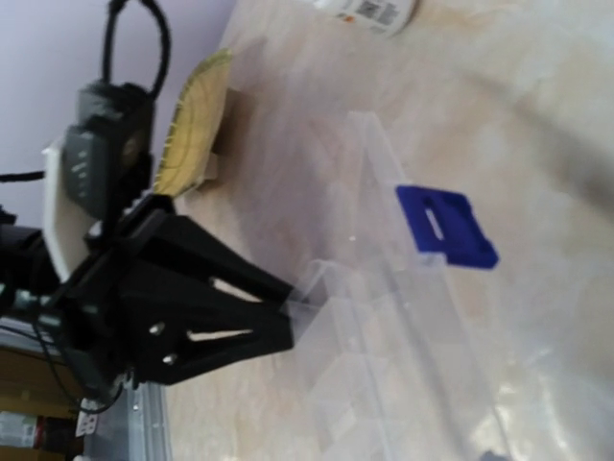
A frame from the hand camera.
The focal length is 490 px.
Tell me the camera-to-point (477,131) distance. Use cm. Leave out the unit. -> 16.3
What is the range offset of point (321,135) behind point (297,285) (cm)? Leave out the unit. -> 5.9
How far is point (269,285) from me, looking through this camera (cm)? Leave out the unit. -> 22.2
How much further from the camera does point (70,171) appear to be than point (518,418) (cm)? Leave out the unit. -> 6.1
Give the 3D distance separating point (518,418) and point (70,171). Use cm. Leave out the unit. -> 17.8
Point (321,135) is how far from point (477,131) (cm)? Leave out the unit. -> 12.3
